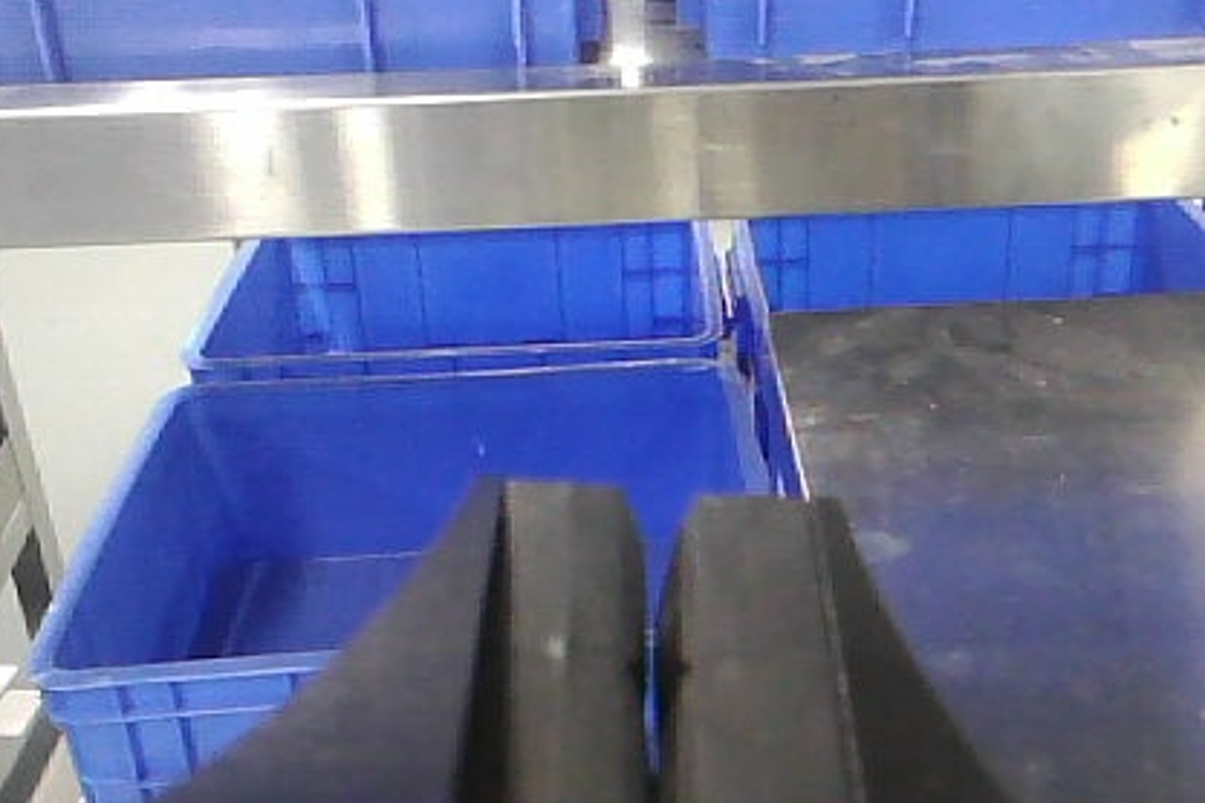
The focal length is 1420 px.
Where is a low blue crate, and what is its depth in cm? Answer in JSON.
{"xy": [270, 509], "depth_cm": 108.6}
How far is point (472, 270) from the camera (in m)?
1.36
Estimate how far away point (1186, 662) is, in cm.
41.0
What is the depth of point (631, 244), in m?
1.33
